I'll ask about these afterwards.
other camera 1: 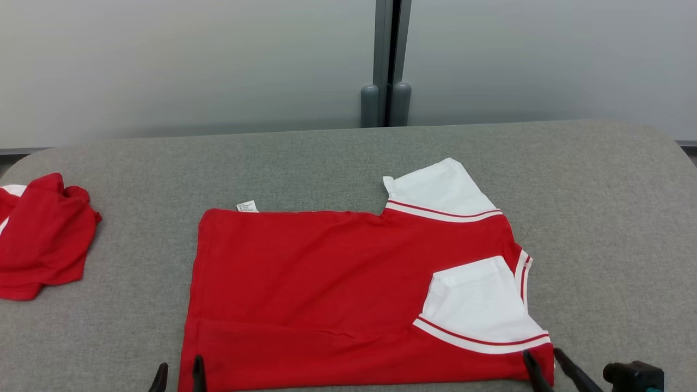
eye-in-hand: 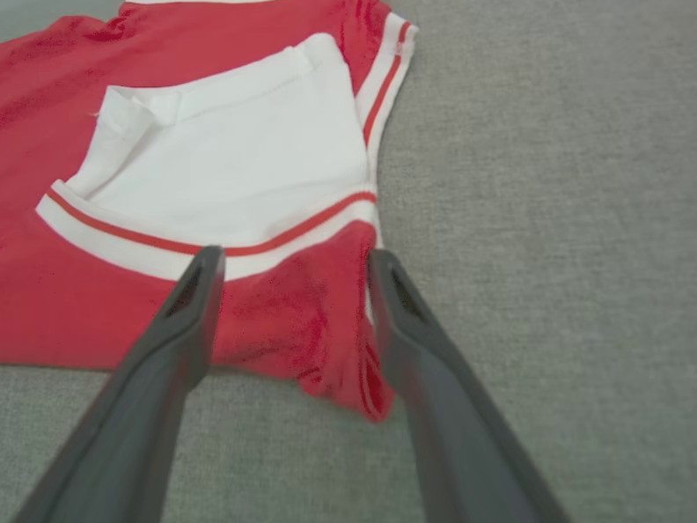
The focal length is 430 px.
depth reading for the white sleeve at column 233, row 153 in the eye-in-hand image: 17.8 cm
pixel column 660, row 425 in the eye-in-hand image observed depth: 11.9 cm
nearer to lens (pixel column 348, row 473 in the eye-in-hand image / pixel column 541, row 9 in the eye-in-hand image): Pixel column 348, row 473 in the eye-in-hand image
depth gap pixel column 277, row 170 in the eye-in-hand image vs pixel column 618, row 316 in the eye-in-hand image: 3.8 cm
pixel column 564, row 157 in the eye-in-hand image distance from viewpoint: 15.7 cm
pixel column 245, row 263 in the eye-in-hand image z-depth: 14.9 cm
